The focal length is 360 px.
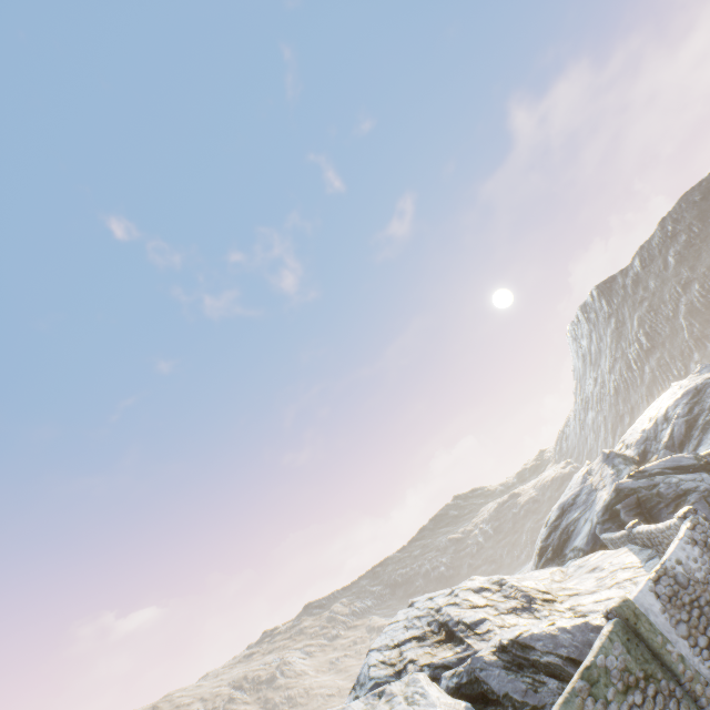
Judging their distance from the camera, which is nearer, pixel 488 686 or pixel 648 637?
pixel 648 637

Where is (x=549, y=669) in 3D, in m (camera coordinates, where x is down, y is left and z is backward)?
(9.43, -5.84, -10.64)

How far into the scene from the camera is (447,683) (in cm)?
1246

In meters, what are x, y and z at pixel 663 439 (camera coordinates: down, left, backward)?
(6.90, -25.13, -28.88)

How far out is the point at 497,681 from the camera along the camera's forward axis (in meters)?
10.8

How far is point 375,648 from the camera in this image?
18.0 metres

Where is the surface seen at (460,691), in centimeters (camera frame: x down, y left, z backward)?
(1123, -353, -1184)

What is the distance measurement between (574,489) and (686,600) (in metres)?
22.9

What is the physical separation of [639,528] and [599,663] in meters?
11.5

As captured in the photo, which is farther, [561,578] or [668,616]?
[561,578]

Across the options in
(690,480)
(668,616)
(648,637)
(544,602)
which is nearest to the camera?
(648,637)

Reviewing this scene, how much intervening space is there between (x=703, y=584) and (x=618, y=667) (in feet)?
15.6

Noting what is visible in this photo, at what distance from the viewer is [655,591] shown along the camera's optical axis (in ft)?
34.1

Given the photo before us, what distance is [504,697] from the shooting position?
10.4 metres

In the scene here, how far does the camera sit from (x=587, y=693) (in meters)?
8.26

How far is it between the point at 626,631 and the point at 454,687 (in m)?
6.13

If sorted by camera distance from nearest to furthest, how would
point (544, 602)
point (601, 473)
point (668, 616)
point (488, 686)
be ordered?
point (668, 616) → point (488, 686) → point (544, 602) → point (601, 473)

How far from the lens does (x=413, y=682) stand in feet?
38.5

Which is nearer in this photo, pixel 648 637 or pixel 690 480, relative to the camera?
pixel 648 637

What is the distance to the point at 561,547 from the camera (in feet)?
94.5

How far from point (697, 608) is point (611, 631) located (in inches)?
129

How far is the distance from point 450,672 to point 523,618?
495 centimetres

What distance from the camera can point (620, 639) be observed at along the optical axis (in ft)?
30.3
